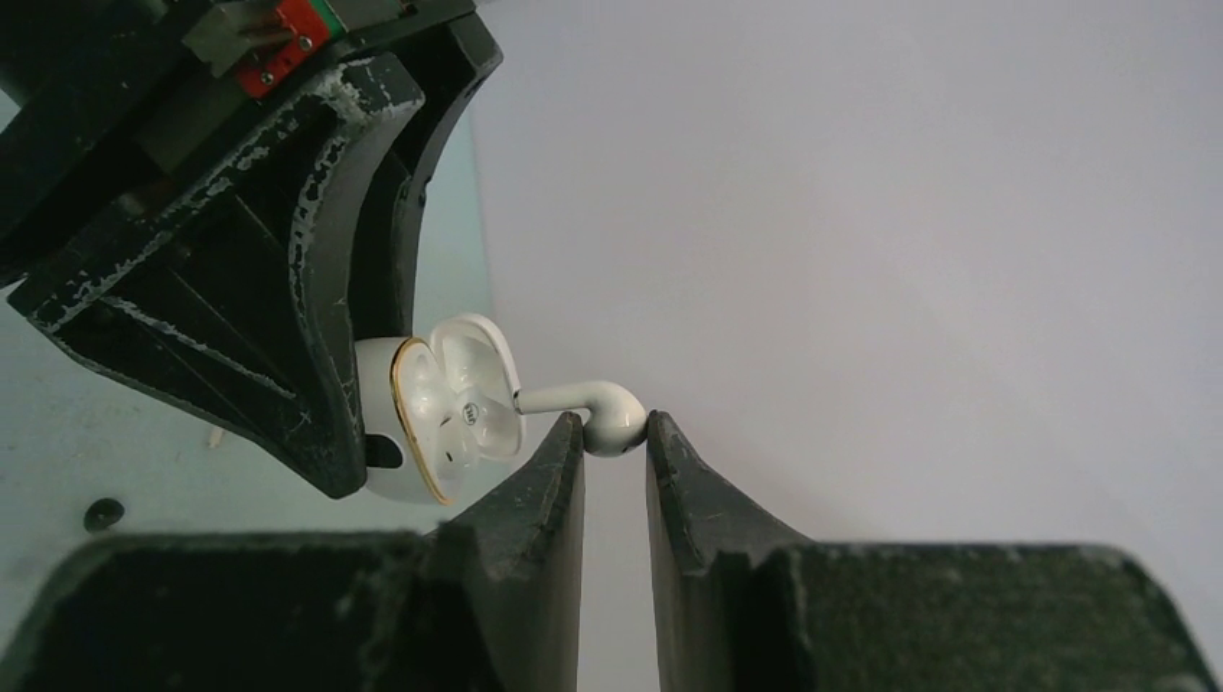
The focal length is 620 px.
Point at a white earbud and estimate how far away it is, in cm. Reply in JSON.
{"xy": [613, 431], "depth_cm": 13.7}
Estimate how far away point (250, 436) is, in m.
0.162
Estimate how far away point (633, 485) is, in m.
0.770
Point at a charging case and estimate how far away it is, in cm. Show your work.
Position in the image: (439, 382)
Opposite edges: (435, 328), (449, 504)
Size in the image = sqrt((449 - 435)^2 + (504 - 328)^2) = 177 px
Real size: about 5.1 cm
Distance = focal length * real size / size in the image = 620 * 5.1 / 177 = 17.9 cm
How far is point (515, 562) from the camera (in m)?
0.061
